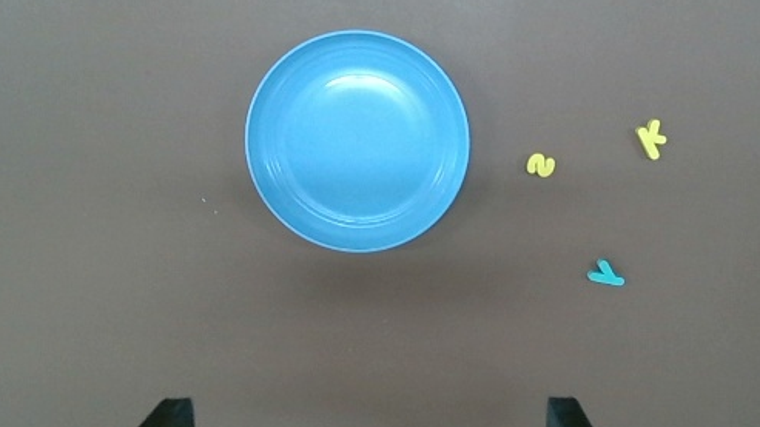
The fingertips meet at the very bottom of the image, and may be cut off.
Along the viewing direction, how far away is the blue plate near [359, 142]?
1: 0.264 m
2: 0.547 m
2

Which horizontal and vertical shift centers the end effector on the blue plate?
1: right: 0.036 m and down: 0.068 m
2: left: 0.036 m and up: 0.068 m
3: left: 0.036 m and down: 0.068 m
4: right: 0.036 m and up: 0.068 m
2

